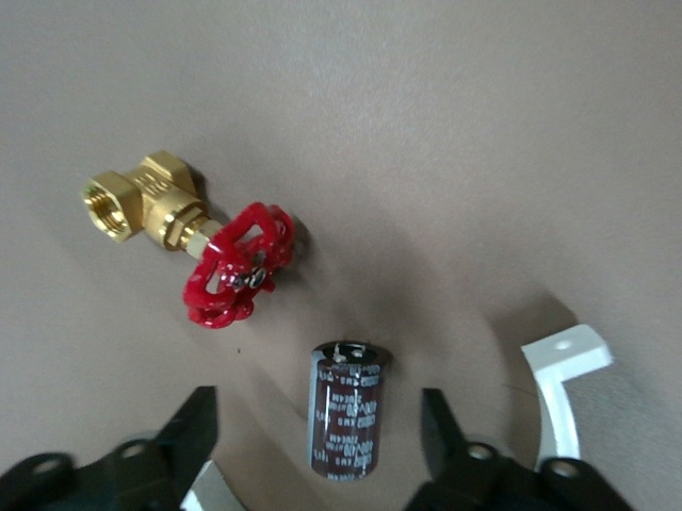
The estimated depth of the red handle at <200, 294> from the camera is 13.3 centimetres.
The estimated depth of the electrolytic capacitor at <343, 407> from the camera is 15.3 centimetres.
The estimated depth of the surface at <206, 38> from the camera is 16.9 centimetres.
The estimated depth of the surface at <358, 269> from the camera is 17.2 centimetres.
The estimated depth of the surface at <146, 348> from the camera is 19.6 centimetres.
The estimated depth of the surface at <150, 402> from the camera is 20.0 centimetres.
